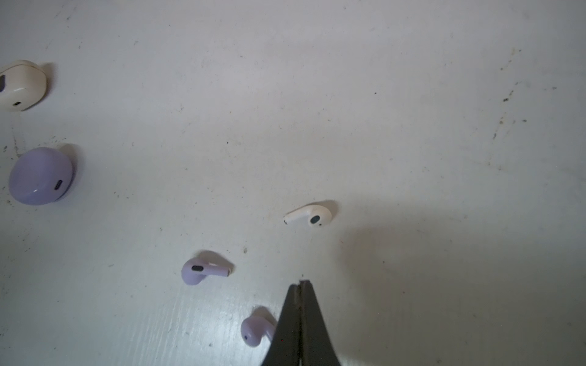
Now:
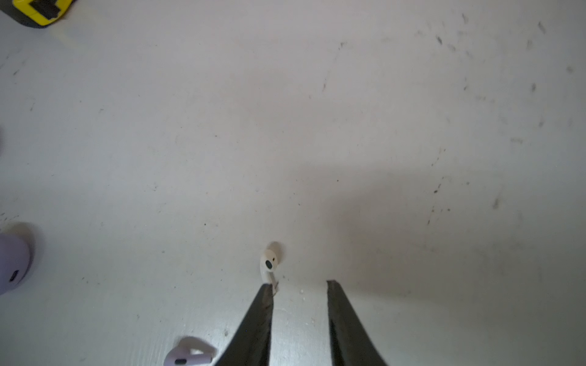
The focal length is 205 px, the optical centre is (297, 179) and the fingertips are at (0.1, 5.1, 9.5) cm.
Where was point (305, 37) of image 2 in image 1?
out of view
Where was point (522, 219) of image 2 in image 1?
out of view
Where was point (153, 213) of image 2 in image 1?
[178, 133]
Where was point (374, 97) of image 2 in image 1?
out of view
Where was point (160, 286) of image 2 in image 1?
[182, 201]
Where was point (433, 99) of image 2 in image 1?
out of view
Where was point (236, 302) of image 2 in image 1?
[257, 219]
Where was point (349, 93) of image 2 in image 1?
out of view
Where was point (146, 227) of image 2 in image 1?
[171, 146]
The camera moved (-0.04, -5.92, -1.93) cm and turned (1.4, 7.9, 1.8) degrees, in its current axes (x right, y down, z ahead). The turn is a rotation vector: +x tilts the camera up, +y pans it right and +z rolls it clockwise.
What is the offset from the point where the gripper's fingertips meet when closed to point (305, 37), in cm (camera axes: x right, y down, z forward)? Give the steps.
Same point in image 1: out of view, so can't triangulate
Depth by eye ≈ 22.5 cm
Right of the camera ≈ 0.8 cm
Down from the camera ≈ -14.5 cm
Offset = (right, down, depth) - fingertips = (0.8, -14.5, 22.5) - (0.1, 5.1, 9.5) = (0.7, -19.6, 13.0) cm
Between the fingers? no
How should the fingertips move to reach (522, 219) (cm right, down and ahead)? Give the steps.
Same point in image 1: out of view, so can't triangulate
Depth by eye ≈ 16.3 cm
Right of the camera ≈ 18.0 cm
Down from the camera ≈ 3.0 cm
Offset = (right, down, depth) - fingertips = (18.0, 3.0, 16.3) - (0.1, 5.1, 9.5) = (17.9, -2.1, 6.8) cm
Between the fingers? no
